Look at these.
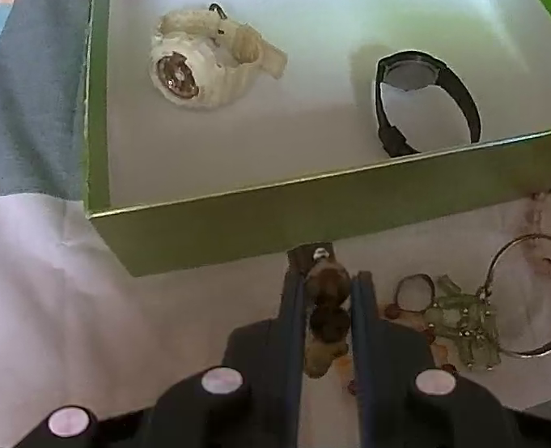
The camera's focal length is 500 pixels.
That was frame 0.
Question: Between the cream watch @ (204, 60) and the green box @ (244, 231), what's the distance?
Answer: 94 mm

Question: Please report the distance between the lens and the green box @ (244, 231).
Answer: 207 mm

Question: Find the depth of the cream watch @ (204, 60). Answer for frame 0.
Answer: 241 mm

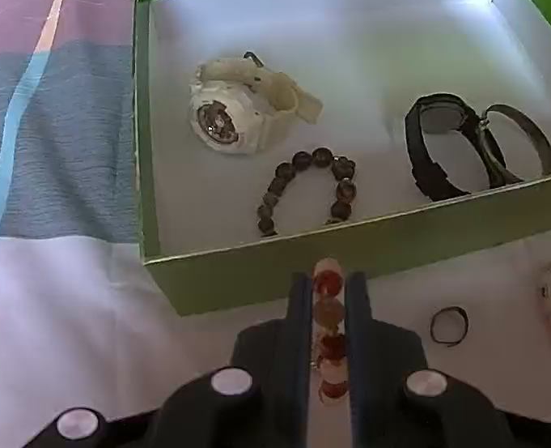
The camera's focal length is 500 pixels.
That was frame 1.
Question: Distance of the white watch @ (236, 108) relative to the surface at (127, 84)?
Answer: 103 mm

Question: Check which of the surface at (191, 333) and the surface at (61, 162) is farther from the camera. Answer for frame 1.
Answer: the surface at (61, 162)

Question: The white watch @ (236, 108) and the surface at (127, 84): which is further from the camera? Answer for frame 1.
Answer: the surface at (127, 84)

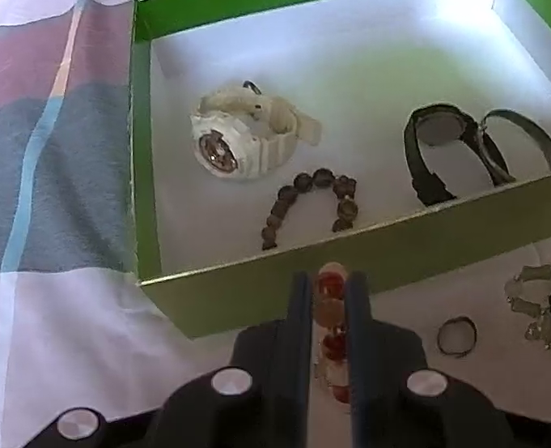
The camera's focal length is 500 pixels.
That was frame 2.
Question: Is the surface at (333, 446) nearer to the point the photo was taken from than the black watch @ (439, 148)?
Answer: yes

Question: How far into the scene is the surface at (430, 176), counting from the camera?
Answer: 255 mm

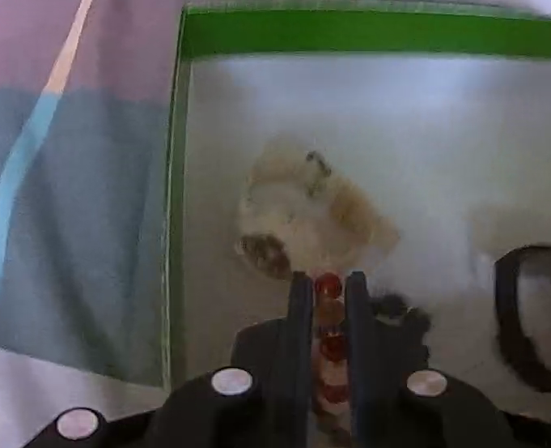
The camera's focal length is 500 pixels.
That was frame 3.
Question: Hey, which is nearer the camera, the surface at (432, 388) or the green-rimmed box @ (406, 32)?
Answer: the surface at (432, 388)

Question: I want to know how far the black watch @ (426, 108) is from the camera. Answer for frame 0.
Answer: 278 mm

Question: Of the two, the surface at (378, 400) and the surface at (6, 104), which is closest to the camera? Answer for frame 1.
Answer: the surface at (378, 400)

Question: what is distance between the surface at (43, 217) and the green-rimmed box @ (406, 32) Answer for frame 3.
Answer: 213 mm

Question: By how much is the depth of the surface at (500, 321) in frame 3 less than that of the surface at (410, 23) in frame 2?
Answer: 140 mm

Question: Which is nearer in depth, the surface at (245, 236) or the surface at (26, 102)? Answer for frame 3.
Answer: the surface at (245, 236)

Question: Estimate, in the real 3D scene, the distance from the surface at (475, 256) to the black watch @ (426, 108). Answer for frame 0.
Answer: 93 mm

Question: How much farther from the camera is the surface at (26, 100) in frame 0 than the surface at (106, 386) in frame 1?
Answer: 39 mm

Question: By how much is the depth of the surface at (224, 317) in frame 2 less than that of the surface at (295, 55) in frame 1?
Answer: 90 mm

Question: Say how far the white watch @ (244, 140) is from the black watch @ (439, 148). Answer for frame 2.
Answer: 120 mm

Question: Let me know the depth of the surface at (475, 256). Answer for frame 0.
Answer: 244 mm

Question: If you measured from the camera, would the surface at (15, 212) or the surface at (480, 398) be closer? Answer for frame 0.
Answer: the surface at (480, 398)

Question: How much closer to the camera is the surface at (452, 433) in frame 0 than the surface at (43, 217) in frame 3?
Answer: 176 mm

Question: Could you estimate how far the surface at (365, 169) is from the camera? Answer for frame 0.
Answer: 178 mm

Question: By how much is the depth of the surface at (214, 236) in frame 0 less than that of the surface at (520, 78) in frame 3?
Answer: 63 mm

